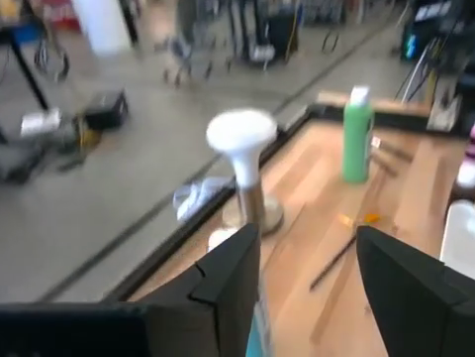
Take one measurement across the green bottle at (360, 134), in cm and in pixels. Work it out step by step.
Actual size ≈ 4.2 cm
Edges: (343, 134), (371, 135)
Apparent size = √((371 - 343)² + (135 - 134)²) = 28 px
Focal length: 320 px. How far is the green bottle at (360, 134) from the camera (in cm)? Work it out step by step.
Distance from the camera = focal length × actual size / apparent size = 320 × 4.2 / 28 = 48.0 cm
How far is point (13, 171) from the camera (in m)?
2.296
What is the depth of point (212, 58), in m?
3.917
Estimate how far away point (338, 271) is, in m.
0.381
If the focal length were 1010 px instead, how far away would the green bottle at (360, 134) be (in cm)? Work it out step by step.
Distance from the camera = focal length × actual size / apparent size = 1010 × 4.2 / 28 = 151.5 cm
